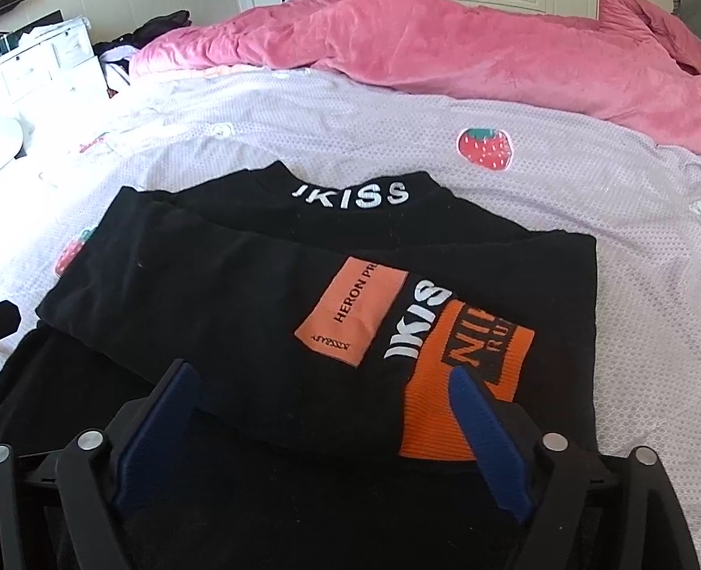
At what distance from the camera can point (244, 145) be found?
1.213 ft

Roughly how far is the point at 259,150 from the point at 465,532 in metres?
0.374

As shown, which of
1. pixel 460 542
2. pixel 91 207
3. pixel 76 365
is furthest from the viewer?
pixel 91 207

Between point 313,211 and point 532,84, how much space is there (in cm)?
33.0

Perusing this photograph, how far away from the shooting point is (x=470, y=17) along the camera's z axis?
0.390 metres

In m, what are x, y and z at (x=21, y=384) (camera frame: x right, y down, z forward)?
(-0.224, 0.072, 0.164)

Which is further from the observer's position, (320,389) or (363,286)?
(363,286)

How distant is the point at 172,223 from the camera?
0.821ft

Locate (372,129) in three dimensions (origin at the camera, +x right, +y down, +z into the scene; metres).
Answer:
(0.026, -0.168, 0.368)

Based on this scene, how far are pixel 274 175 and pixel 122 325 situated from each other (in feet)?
0.591

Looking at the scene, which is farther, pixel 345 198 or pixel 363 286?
pixel 345 198

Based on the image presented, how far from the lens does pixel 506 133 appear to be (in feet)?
1.103

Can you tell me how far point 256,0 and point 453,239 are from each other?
3552 mm

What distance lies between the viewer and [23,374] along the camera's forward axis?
16.9 centimetres

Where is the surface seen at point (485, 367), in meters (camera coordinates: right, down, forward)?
(0.067, 0.040, 0.165)

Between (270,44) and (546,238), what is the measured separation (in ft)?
2.045

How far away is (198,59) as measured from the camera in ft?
2.205

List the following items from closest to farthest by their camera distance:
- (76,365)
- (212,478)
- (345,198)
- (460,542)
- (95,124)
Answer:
(460,542)
(212,478)
(76,365)
(345,198)
(95,124)

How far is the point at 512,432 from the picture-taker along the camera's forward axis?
0.256ft

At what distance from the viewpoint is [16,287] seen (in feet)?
0.803

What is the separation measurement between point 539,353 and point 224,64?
81.9 cm

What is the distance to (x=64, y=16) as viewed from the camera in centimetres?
104.3

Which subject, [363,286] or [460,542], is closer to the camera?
[460,542]
